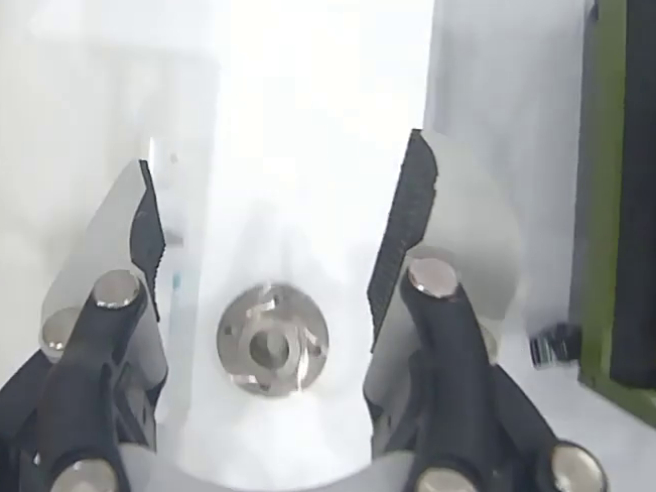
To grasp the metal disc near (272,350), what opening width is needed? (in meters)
0.057
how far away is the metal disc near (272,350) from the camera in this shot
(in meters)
0.243
